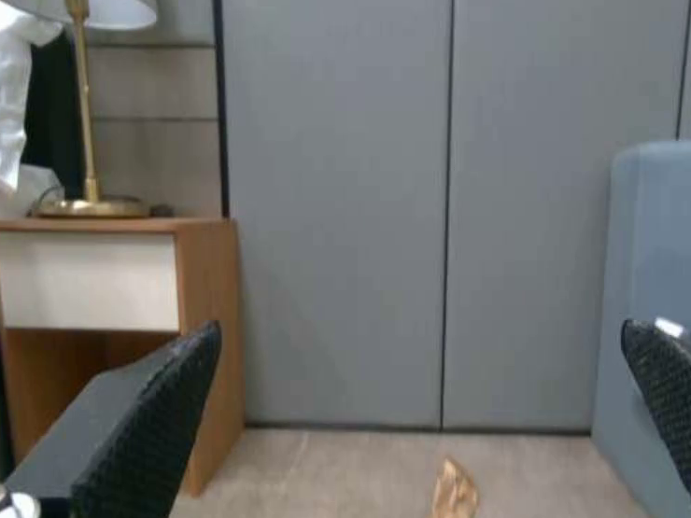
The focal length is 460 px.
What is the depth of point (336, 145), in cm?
111.3
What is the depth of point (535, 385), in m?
1.22
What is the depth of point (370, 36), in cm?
105.3
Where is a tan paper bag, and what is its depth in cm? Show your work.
Pixel: (453, 499)
Edge pixels: (432, 497), (477, 508)
Size in pixels = √((477 − 432)² + (508 − 497)²) = 46 px
True size ≈ 10.0 cm
Depth = focal length × true size ÷ size in pixels = 460 × 10.0 ÷ 46 = 100.0 cm
